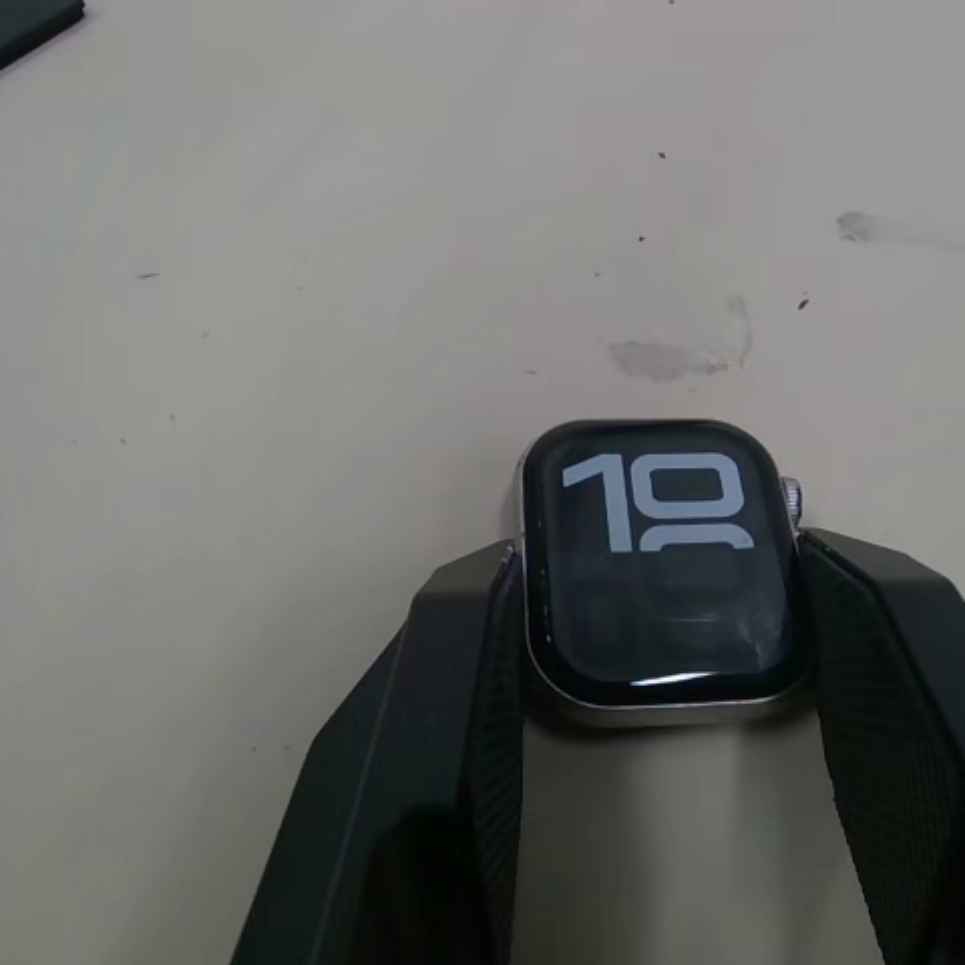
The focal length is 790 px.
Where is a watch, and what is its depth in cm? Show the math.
Position in the image: (666, 598)
Edges: (654, 422), (673, 723)
Size in the image = sqrt((673 - 654)^2 + (723 - 422)^2) = 302 px
Physical size: about 3.8 cm
Distance from the camera = focal length * physical size / size in the image = 790 * 3.8 / 302 = 9.9 cm
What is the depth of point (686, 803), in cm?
9.1
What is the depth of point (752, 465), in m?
0.101
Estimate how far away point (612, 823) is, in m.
0.090
